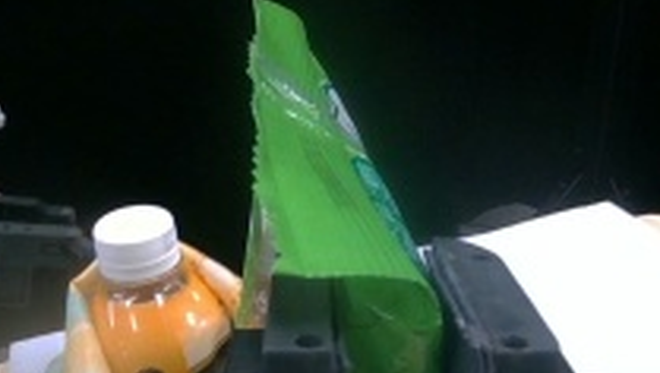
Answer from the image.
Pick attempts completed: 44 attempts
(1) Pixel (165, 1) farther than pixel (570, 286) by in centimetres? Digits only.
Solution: 69.9
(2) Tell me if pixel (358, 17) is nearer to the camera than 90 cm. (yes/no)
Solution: no
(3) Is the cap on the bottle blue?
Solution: No, the cap is white.
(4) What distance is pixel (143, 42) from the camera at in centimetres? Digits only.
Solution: 119.9
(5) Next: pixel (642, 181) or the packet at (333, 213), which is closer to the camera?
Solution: packet at (333, 213)
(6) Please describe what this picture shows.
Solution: A green package stands between dark gripper jaws, with a white-capped bottle of orange contents and a white sheet-like surface nearby against a dark background.
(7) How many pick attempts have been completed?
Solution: 44 attempts
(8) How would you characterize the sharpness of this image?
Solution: Somewhat blurry, with limited fine detail.
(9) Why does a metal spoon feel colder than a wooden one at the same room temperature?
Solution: Metal conducts heat away from the hand faster than wood does.
